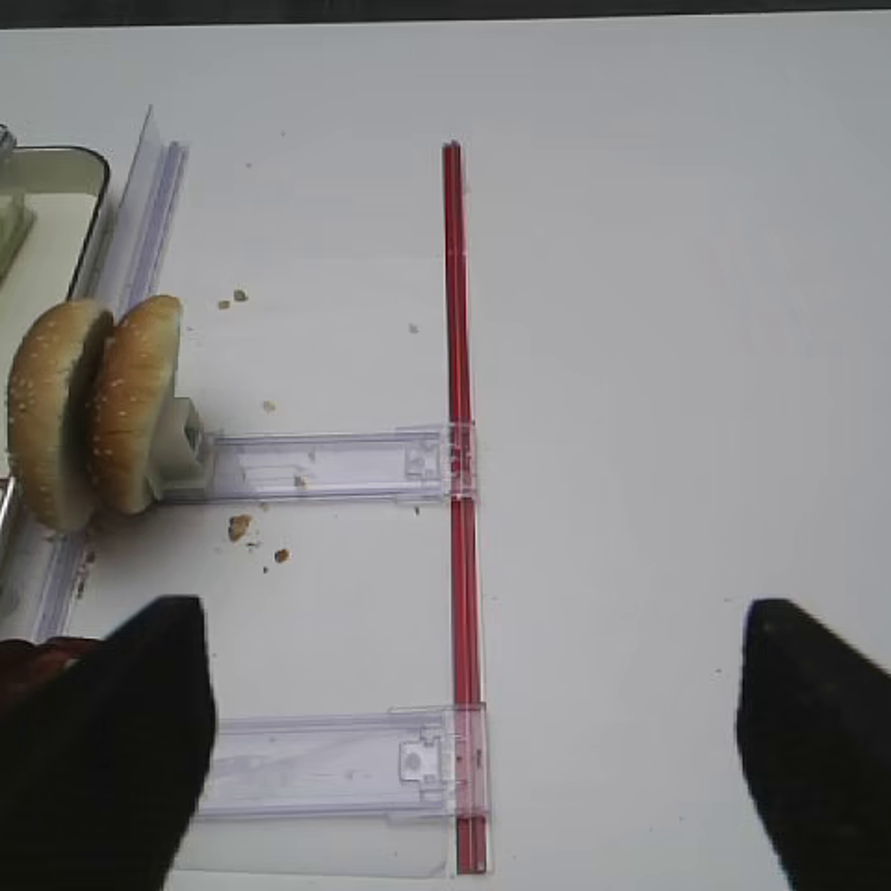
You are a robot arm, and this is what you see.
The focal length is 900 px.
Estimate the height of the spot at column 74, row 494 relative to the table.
Its height is 50 millimeters.
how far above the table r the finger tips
The tips are 224 millimeters up.
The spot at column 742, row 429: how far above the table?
It's 0 millimeters up.
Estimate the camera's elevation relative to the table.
The camera is at 340 millimeters.
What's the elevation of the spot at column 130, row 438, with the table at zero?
It's 70 millimeters up.
